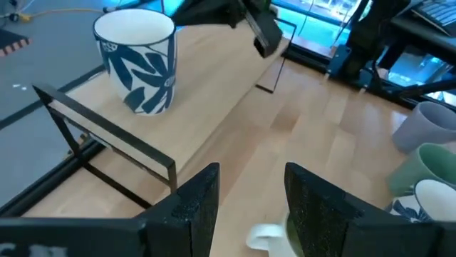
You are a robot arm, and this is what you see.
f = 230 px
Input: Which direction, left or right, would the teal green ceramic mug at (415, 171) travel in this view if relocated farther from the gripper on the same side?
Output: right
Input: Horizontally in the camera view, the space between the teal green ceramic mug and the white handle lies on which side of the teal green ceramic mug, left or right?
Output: left
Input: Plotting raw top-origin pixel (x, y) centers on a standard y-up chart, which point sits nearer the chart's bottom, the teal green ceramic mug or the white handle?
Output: the teal green ceramic mug
